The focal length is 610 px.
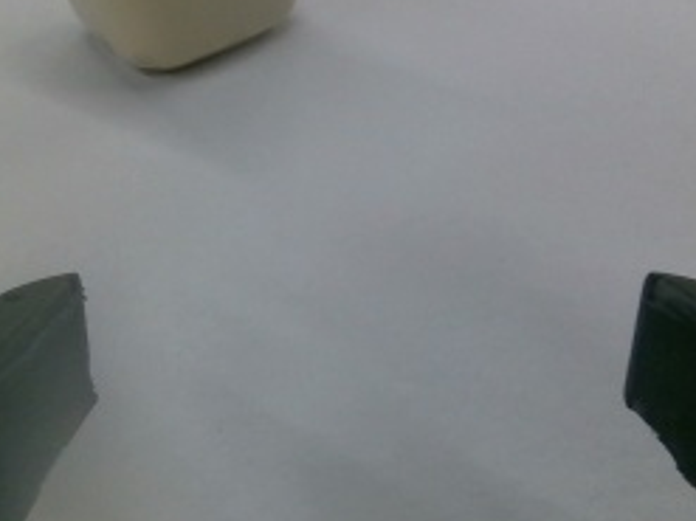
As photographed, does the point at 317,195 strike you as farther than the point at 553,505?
Yes

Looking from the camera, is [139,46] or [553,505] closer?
[553,505]

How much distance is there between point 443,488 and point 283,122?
0.136 meters

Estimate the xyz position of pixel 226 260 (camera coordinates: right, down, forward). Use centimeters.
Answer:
(-3.5, 0.0, 17.3)

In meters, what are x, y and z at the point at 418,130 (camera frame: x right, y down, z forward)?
(0.024, -0.044, 0.211)

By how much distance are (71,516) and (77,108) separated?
0.511 ft

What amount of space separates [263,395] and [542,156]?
119mm

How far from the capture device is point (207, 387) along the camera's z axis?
147 millimetres

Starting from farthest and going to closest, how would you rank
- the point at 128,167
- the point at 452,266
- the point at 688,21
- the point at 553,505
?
1. the point at 688,21
2. the point at 128,167
3. the point at 452,266
4. the point at 553,505

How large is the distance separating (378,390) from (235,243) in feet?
0.204

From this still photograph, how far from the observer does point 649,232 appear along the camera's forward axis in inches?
7.03

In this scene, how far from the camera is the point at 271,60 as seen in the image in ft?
0.797

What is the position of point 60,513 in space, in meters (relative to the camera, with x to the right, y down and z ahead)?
(-0.062, 0.054, 0.127)

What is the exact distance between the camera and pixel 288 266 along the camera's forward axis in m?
0.172

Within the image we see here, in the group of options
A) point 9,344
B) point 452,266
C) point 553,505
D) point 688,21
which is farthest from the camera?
point 688,21

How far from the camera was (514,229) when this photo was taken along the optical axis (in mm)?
180

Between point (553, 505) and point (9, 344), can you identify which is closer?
point (9, 344)

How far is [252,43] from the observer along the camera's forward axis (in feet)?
0.826

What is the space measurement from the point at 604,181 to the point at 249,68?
136mm

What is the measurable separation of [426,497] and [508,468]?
1.9 cm

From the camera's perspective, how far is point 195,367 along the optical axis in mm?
150

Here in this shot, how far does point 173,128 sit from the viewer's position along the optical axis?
0.215 m

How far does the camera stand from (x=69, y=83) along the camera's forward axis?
0.235 m
